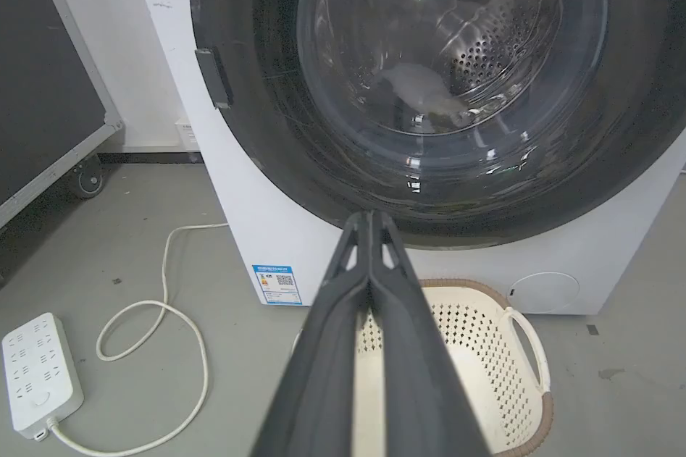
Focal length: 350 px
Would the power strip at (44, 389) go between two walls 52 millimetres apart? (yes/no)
no
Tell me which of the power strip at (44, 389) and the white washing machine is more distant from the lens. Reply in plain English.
From the camera's viewpoint, the farther of the power strip at (44, 389) and the white washing machine is the power strip.
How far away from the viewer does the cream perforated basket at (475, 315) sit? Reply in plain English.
The cream perforated basket at (475, 315) appears at a camera distance of 560 millimetres.
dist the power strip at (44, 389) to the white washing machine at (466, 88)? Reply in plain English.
The Euclidean distance from the power strip at (44, 389) to the white washing machine at (466, 88) measures 826 millimetres.
